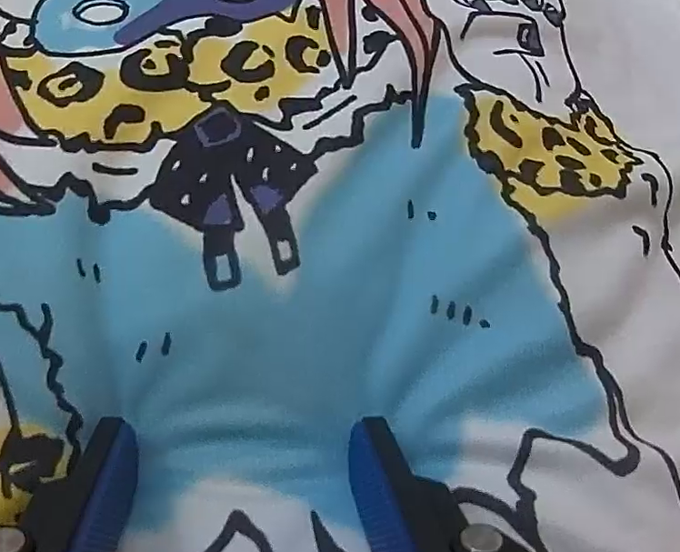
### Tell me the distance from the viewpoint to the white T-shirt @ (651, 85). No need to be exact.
20 centimeters

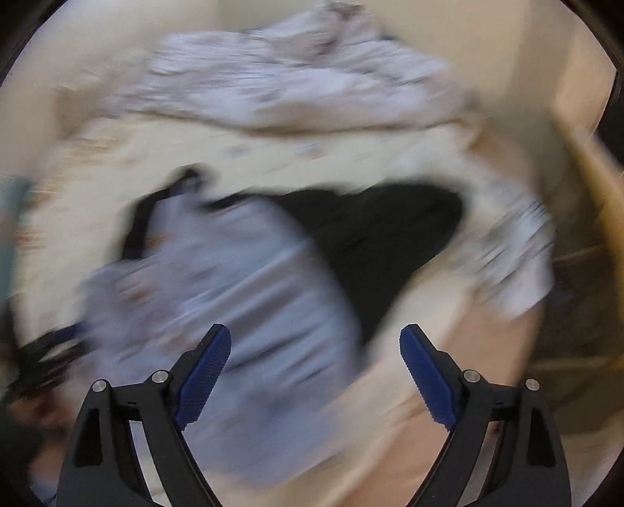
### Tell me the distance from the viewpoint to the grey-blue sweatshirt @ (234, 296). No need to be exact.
29 centimeters

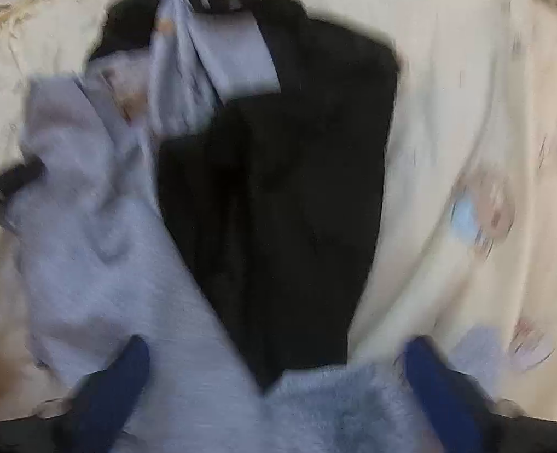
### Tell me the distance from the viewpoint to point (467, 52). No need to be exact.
19 centimeters

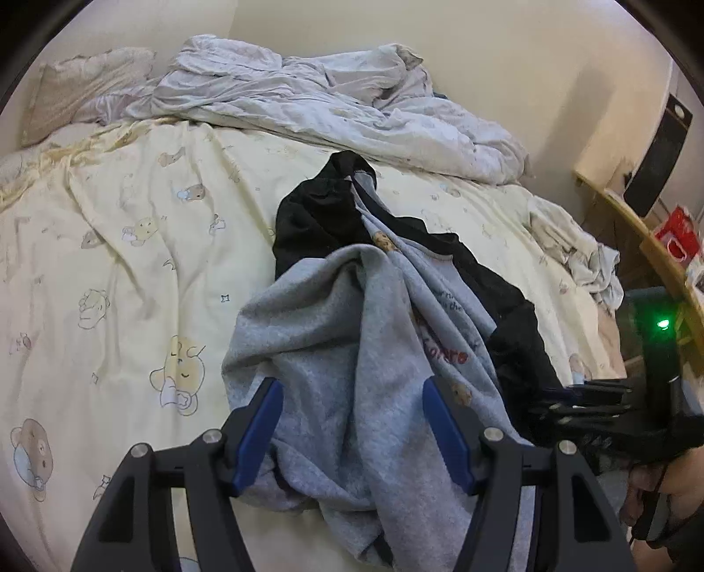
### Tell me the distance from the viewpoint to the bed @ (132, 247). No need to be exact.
22 centimeters

